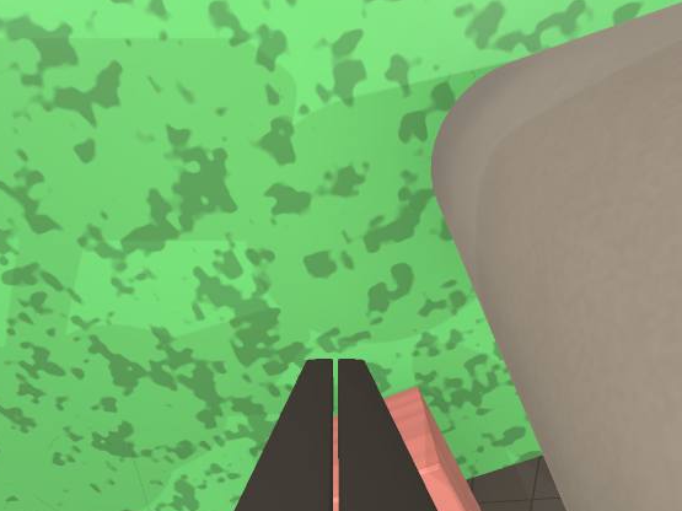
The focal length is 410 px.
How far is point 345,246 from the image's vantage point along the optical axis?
0.372 ft

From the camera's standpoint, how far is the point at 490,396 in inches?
5.37

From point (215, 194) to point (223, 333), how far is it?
43mm

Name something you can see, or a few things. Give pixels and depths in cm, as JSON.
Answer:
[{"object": "cup", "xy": [674, 267], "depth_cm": 2.3}]

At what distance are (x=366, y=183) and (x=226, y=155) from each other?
36 mm

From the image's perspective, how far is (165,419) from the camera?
13.7 cm

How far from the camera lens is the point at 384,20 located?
9.2 centimetres

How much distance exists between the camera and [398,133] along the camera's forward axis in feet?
0.33

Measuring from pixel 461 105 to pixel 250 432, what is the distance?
121 mm

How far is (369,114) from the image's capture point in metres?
0.10

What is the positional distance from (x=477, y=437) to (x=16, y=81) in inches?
6.63

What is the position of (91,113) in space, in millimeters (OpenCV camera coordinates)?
(-60, -34, 98)

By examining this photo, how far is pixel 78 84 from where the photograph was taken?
95mm

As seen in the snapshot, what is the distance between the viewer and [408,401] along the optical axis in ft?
0.42

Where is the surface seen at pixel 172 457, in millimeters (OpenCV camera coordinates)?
(-60, 73, 144)
